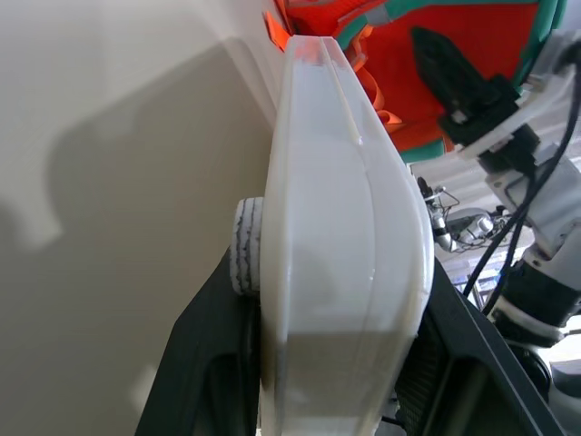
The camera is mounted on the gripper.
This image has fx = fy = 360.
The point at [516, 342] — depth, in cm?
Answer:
Maybe 32.0 cm.
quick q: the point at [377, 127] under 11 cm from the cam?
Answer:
Yep
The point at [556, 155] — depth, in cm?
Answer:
The point at [556, 155] sits about 26.7 cm away.
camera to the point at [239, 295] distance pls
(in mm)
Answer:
About 69 mm.
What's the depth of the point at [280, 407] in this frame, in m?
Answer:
Approximately 0.073 m.
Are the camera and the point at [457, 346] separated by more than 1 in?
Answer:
Yep
